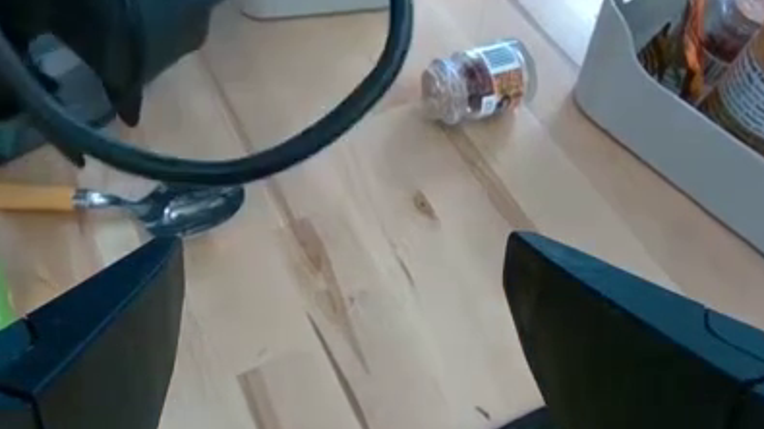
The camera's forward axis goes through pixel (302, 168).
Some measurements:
Determine the vector, in meters, from the camera's origin to the small jar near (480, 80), with components along x right, y down, z forward.
[0.102, -0.046, 0.351]
